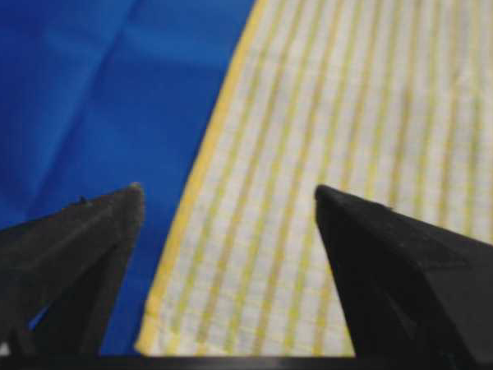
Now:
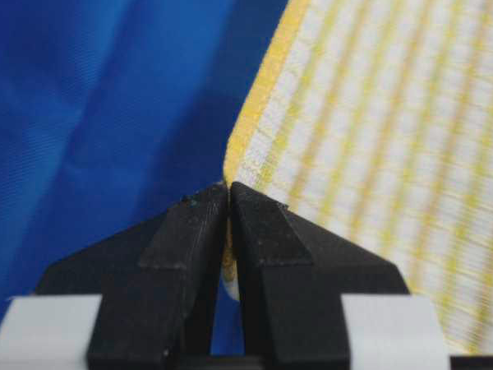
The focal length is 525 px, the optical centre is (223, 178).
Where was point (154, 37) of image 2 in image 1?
[84, 159]
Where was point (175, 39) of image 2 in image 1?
[100, 160]
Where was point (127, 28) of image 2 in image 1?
[63, 153]
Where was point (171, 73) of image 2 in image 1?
[96, 186]
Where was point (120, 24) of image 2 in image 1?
[57, 150]
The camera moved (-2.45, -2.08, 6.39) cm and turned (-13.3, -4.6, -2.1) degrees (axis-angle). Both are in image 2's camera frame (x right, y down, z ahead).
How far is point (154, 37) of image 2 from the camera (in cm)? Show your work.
Match in image 1: (84, 159)
Lens distortion: small
Corrected for the turn = (84, 159) rotated by (13.3, 4.6, 2.1) degrees = (127, 31)
Parallax in x = 127 - 154 = -27 px
Pixels from centre = 127 - 223 = -96 px
Depth = (focal length * move right - pixels from centre * move ahead) / parallax = (525 * (-2.45) - (-96) * 6.39) / (-27) = (-1286.25 - (-613.44)) / (-27) = -672.81 / (-27) = 24.9 cm
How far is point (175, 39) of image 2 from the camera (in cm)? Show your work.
Match in image 1: (100, 160)
Lens distortion: small
Corrected for the turn = (100, 160) rotated by (13.3, 4.6, 2.1) degrees = (143, 32)
Parallax in x = 143 - 175 = -32 px
Pixels from centre = 143 - 223 = -80 px
Depth = (focal length * move right - pixels from centre * move ahead) / parallax = (525 * (-2.45) - (-80) * 6.39) / (-32) = (-1286.25 - (-511.2)) / (-32) = -775.05 / (-32) = 24.2 cm
